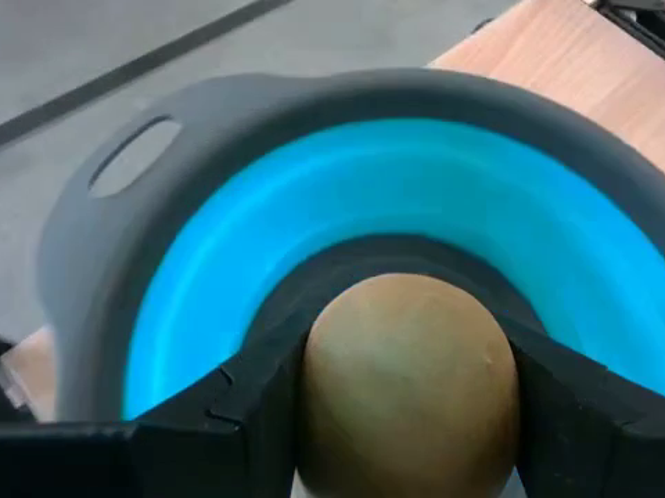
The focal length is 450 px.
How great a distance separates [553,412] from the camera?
71 mm

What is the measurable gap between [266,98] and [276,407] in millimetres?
107

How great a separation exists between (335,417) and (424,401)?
0.61 inches

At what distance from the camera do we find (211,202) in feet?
0.49

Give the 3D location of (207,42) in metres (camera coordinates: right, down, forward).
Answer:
(-0.430, -0.714, 1.571)

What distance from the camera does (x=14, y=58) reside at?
1.49m

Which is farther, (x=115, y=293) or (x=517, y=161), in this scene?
(x=517, y=161)

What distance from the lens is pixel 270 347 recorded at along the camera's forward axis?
3.33 inches

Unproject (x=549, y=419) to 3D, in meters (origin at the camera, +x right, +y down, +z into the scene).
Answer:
(0.036, 0.028, 0.072)

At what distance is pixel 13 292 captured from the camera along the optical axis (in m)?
1.18

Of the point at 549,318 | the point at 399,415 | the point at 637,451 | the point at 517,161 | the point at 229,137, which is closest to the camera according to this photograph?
the point at 637,451

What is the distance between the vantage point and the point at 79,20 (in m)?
1.58

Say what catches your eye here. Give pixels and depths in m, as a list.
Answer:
- green fruit (410, 374): 0.075 m

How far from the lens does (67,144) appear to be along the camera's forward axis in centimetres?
137.5

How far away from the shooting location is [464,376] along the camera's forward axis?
76 mm

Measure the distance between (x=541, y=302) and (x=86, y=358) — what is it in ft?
0.55

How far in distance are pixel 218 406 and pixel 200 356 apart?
0.297ft

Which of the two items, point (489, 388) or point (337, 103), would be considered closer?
point (489, 388)
